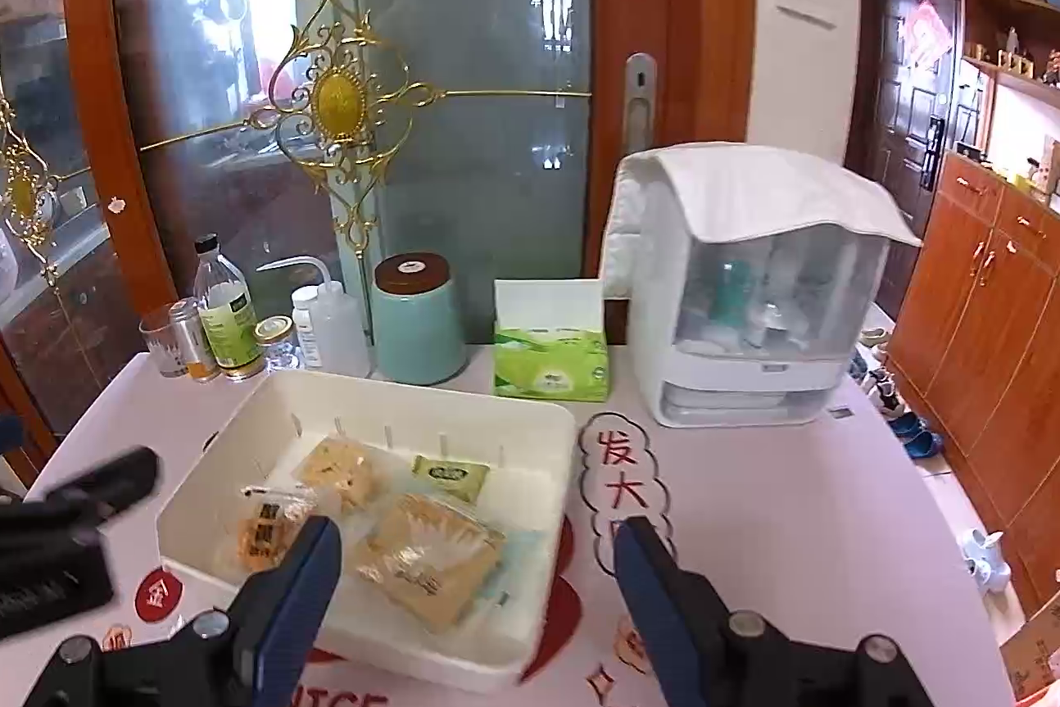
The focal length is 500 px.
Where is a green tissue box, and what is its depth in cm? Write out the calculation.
Pixel: (550, 361)
Endpoints: (494, 340), (604, 340)
Apparent size = 604 - 494 = 110 px
Real size: about 12.4 cm
Depth = focal length * real size / apparent size = 500 * 12.4 / 110 = 56.4 cm
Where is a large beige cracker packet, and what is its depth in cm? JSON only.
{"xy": [427, 562], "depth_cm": 37.9}
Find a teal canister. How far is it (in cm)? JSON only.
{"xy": [419, 320], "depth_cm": 54.7}
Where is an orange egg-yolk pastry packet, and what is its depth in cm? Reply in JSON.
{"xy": [263, 537], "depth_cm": 38.3}
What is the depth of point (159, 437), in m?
0.541
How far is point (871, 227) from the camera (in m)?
0.344
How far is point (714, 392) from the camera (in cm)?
48.6
